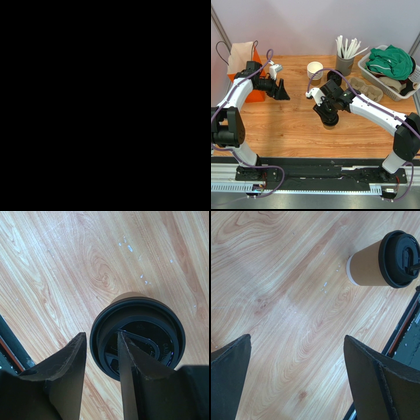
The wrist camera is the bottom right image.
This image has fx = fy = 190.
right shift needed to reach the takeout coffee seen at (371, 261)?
yes
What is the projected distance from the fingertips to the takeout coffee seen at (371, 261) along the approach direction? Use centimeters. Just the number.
18
